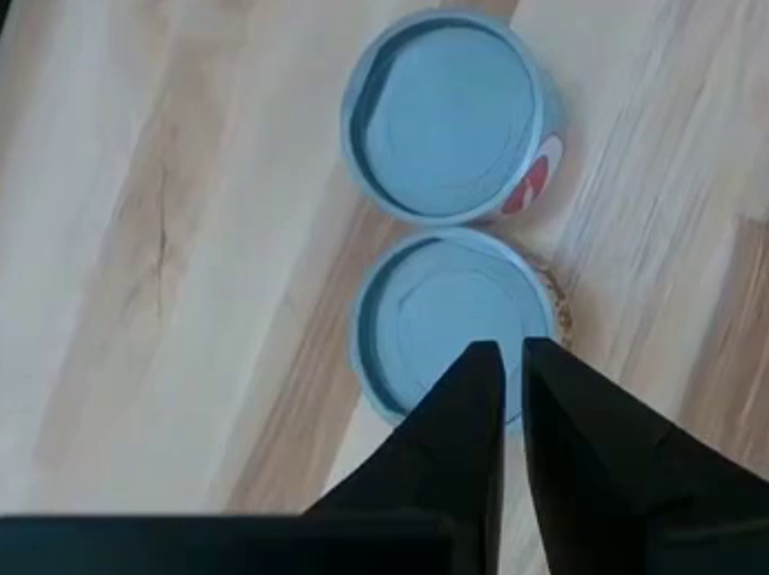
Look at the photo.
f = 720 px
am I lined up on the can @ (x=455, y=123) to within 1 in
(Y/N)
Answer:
Y.
